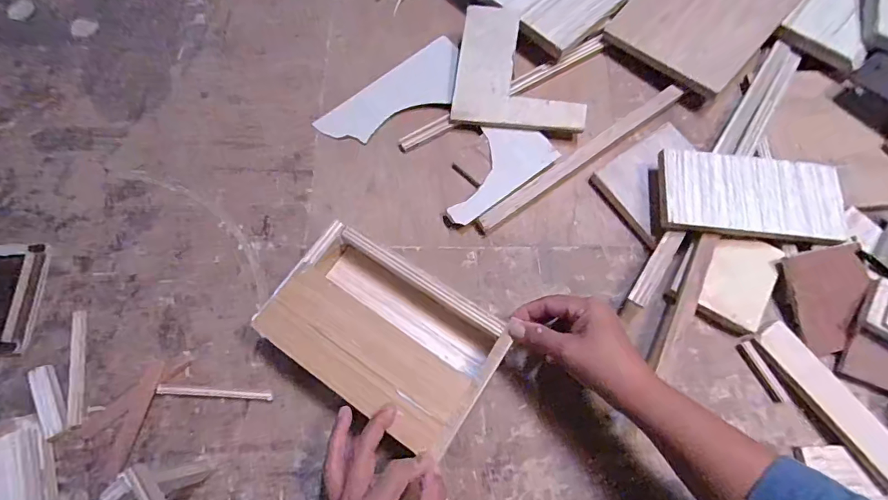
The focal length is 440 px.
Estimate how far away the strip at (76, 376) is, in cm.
46.2
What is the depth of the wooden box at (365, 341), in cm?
44.2
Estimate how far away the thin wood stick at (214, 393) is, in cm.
44.9
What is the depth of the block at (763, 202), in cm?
48.7
